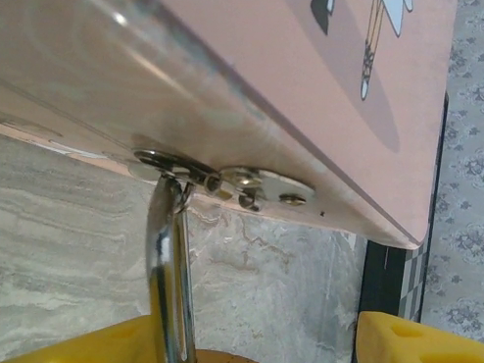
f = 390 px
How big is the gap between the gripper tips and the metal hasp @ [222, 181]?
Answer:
~0.04 meters.
